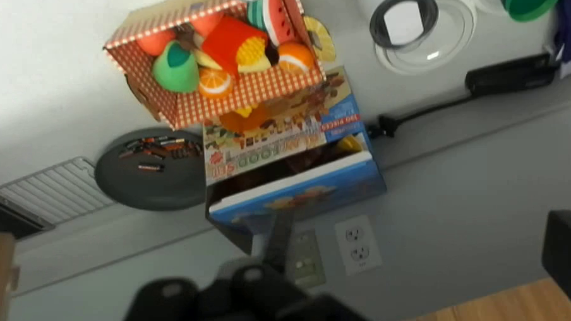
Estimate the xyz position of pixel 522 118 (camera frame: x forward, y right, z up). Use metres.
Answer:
(0.855, 0.454, 0.080)

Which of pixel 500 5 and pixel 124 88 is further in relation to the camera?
pixel 124 88

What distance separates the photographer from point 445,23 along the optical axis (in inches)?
30.75

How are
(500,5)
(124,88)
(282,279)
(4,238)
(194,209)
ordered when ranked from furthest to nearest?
(194,209) > (124,88) > (500,5) > (4,238) > (282,279)

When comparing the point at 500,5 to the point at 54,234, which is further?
the point at 54,234

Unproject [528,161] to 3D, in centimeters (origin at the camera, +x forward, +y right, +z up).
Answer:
(80.2, 43.9, -0.1)

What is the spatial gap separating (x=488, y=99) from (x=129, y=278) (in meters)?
0.869

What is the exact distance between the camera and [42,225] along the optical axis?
1156 millimetres

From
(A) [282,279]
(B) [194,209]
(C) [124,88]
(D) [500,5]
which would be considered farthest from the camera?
(B) [194,209]

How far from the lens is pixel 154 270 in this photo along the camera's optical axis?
1.057 metres

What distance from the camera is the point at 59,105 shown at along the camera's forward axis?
2.779ft

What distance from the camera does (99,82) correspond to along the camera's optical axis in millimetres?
817

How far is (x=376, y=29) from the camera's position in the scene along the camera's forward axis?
1.918ft

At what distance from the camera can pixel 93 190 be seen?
3.504 ft

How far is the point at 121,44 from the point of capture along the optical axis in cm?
65.9

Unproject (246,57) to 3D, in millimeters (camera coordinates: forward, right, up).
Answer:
(700, -56, 153)

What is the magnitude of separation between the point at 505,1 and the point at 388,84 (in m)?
0.277

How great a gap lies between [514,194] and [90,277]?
0.944 meters

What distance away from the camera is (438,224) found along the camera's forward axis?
0.807m

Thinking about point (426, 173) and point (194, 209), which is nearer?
point (426, 173)

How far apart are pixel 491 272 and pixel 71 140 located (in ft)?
2.616

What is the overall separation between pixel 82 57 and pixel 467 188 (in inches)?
27.14

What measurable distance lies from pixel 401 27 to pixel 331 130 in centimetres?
23.1
